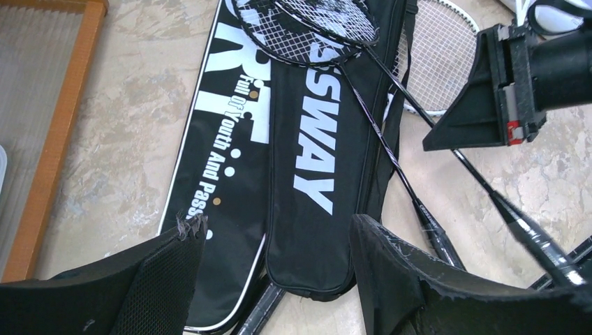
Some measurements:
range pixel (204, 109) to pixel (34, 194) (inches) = 7.9
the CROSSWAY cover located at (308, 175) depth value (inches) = 14.2
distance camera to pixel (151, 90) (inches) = 15.5
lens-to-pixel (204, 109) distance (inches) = 14.8
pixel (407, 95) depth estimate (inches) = 16.4
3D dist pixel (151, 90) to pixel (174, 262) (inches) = 14.0
